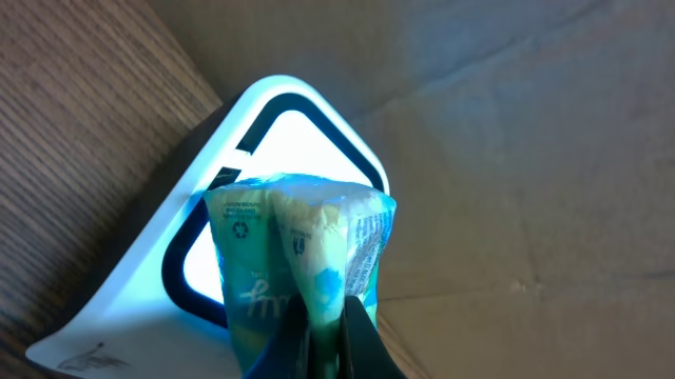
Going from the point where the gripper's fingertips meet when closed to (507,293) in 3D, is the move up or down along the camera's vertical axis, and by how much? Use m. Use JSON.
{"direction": "down", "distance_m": 0.034}

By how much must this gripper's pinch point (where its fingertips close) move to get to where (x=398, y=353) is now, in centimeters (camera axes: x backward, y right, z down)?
(-19.8, 5.5, 10.8)

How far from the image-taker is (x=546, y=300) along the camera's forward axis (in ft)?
0.698

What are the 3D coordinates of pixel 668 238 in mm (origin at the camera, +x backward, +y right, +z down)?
(-161, 159, 24)

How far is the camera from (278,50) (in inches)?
7.56

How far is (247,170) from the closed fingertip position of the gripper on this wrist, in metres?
0.053

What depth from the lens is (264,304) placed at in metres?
0.089

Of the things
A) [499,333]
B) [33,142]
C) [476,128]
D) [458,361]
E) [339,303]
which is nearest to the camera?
[339,303]

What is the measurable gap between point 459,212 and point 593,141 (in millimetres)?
75

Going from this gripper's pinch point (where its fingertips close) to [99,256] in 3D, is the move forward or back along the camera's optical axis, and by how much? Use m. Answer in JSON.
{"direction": "forward", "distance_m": 0.049}

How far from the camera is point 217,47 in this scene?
204 millimetres

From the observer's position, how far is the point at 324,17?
172mm

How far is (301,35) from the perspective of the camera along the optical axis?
0.183m

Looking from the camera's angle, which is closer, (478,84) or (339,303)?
(339,303)

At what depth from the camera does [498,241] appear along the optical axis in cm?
20.4

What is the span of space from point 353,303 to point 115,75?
16.6 cm

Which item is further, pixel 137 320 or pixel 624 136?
pixel 624 136

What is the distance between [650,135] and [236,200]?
0.550 feet

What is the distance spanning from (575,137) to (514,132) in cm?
2.5

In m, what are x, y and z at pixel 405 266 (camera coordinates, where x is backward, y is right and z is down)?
(-0.250, 0.052, 0.058)

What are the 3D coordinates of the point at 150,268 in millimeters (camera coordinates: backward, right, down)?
(-91, -50, 22)

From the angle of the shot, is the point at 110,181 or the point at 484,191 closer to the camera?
the point at 110,181

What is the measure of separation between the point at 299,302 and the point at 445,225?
0.498ft

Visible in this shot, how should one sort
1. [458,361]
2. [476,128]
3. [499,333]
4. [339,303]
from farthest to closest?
[458,361] > [499,333] > [476,128] > [339,303]

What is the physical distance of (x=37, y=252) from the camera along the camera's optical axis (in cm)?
12.9

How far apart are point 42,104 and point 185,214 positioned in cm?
10.1

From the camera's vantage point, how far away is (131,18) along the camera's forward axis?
0.604 ft
